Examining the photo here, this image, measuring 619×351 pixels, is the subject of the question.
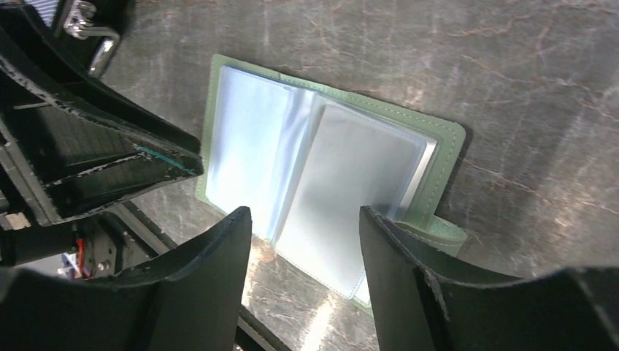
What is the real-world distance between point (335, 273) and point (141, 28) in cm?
24.5

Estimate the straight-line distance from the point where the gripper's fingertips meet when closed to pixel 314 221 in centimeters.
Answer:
2.7

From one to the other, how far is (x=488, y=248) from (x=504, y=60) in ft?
0.254

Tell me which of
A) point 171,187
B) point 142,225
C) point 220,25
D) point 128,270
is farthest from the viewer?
point 142,225

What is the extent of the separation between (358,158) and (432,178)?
3.6cm

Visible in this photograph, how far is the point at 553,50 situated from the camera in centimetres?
11.4

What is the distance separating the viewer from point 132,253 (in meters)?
0.313

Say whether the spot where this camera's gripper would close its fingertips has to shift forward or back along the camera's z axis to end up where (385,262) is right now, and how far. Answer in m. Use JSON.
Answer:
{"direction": "back", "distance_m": 0.050}

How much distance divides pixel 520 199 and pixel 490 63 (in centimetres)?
5.6

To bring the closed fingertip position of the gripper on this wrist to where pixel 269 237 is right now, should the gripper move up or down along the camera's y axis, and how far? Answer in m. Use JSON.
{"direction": "down", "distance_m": 0.021}

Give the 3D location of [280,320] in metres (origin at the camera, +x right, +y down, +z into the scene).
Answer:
(-0.018, 0.096, 0.211)

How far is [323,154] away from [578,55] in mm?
109

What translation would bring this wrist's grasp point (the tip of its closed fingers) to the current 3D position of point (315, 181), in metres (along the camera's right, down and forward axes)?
(0.005, -0.014, 0.022)

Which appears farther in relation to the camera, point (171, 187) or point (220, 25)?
point (171, 187)

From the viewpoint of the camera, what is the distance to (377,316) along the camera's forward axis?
0.114 m

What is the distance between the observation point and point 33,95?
0.478ft

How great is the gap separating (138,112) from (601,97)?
228mm

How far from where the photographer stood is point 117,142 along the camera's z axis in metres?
0.174

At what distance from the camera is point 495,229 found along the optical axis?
0.132 meters

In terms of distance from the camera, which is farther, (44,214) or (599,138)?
(44,214)

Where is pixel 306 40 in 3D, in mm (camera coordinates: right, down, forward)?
(-1, -74, 172)

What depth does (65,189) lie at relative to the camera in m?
0.169

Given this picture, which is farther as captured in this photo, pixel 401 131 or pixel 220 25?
pixel 220 25

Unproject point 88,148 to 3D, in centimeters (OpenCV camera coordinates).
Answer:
(-11.8, -1.5, 16.8)

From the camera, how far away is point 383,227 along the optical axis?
0.367 feet

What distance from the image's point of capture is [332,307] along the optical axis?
0.185 meters

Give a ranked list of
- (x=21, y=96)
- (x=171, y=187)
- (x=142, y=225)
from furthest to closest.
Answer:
(x=142, y=225), (x=171, y=187), (x=21, y=96)
